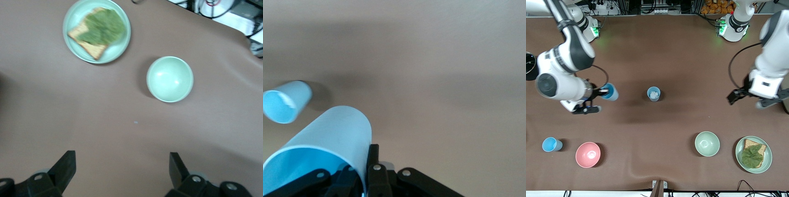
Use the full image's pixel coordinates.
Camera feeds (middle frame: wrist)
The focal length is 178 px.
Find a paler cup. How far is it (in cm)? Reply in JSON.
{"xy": [283, 101], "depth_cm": 39.5}
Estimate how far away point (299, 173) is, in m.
0.154
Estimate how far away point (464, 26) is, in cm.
31.9
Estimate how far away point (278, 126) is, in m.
0.489
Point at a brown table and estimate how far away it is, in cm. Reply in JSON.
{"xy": [439, 46], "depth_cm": 34.0}
